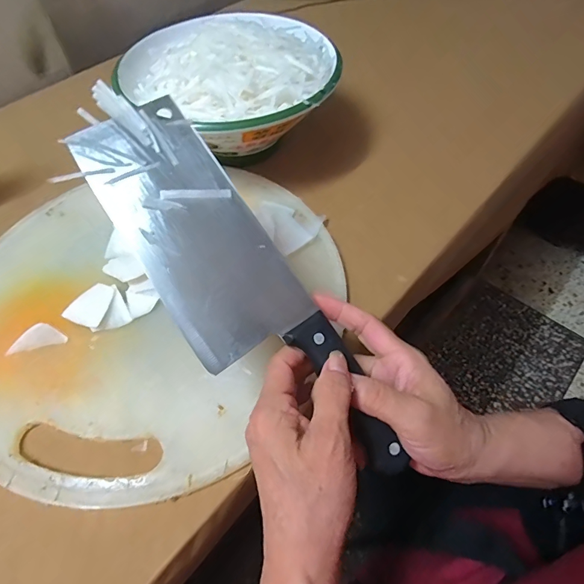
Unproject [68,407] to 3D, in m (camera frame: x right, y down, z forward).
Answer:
(-0.170, 0.088, 0.302)

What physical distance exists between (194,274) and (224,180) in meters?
0.068

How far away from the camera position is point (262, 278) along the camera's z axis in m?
0.262

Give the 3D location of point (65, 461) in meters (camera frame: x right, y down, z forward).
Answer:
(-0.162, 0.121, 0.283)

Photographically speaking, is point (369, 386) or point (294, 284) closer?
point (369, 386)

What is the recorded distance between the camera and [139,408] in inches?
11.91

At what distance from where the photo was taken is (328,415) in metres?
0.215

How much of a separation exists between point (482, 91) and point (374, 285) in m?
0.915

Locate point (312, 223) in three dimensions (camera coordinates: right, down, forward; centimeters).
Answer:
(2.1, -7.0, 40.4)

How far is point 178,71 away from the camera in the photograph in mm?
386

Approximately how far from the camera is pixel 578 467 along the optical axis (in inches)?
10.03

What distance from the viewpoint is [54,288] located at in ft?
1.170

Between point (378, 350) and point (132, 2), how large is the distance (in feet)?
2.560

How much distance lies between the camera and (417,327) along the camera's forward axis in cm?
115.1

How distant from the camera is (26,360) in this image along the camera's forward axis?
0.325 meters

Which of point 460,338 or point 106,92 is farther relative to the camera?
point 460,338

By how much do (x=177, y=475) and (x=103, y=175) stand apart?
208 mm

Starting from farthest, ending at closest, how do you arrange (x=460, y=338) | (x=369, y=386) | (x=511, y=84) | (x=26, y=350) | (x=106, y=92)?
(x=460, y=338)
(x=511, y=84)
(x=26, y=350)
(x=106, y=92)
(x=369, y=386)

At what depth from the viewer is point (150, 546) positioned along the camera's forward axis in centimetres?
25.6

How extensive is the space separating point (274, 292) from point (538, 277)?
128.6cm

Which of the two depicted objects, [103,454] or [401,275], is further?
[401,275]

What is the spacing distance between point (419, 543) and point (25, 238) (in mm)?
454

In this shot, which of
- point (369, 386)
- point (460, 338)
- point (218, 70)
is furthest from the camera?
point (460, 338)
